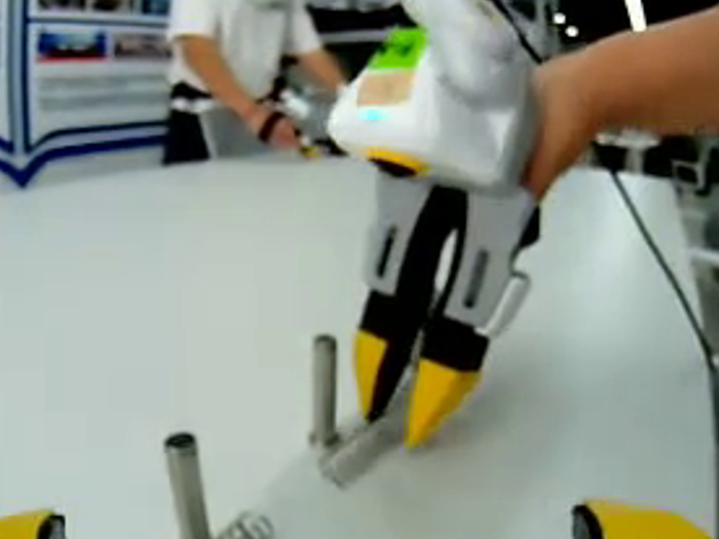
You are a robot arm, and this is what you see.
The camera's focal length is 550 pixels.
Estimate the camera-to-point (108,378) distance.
321 mm
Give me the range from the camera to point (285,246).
642 mm
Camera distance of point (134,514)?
210 mm
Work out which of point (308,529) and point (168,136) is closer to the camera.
point (308,529)
